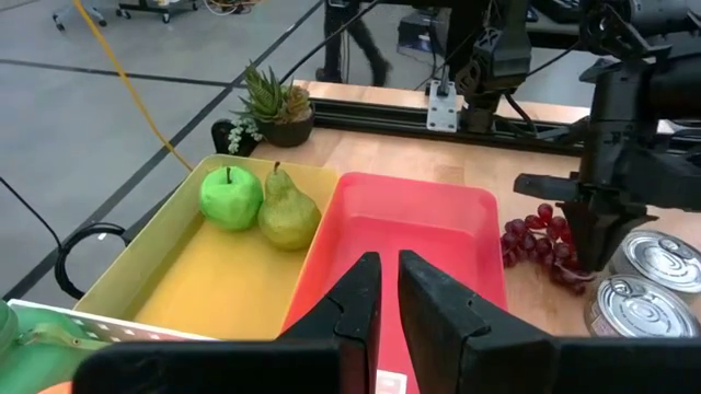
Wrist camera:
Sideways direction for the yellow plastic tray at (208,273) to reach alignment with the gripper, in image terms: right.
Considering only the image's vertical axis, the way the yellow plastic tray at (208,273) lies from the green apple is down.
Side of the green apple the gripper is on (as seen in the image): right
